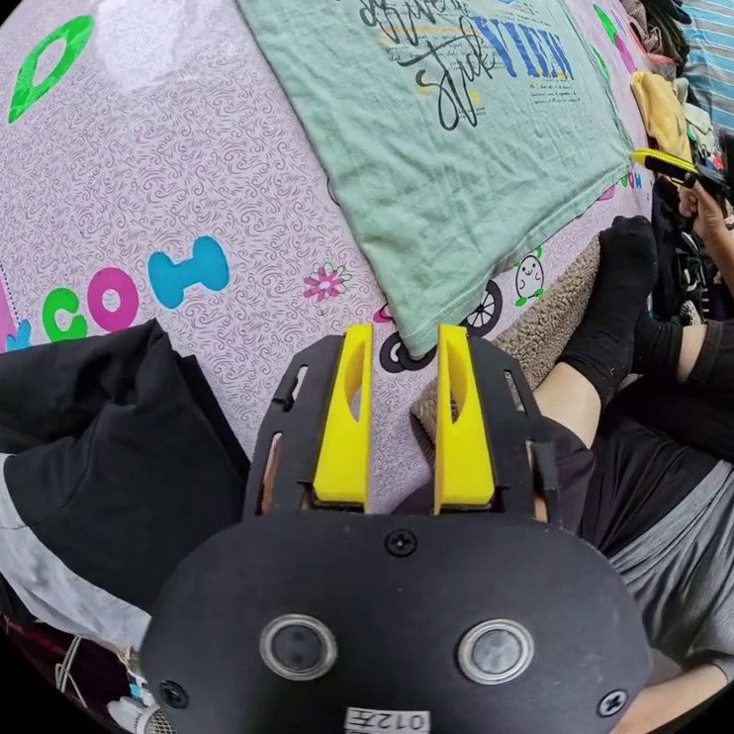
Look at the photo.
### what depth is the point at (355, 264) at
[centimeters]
18.8

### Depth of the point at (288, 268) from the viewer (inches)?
6.9

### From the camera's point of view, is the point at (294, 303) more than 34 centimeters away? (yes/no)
No.

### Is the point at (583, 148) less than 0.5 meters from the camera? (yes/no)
Yes.

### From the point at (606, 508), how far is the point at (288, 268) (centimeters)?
44.0

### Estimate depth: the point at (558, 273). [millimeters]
276

